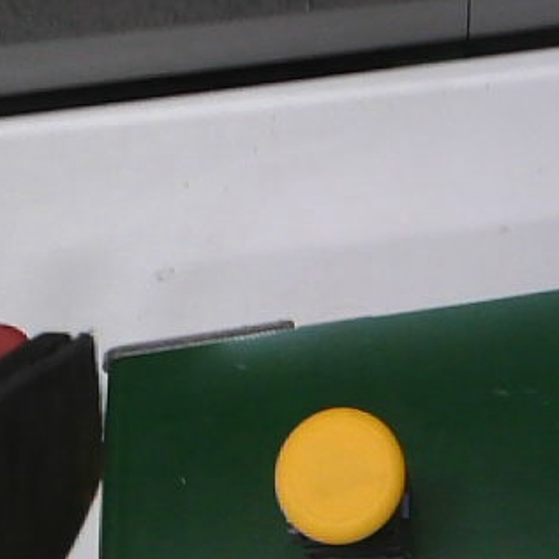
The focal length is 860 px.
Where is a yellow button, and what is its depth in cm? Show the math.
Location: (339, 466)
Endpoints: (340, 408), (340, 544)
Apparent size = 544 − 408 = 136 px
True size ≈ 3.9 cm
Distance = focal length × true size ÷ apparent size = 860 × 3.9 ÷ 136 = 24.7 cm
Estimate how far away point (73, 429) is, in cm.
9.0
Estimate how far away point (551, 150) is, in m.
0.48
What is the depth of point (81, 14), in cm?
46.2
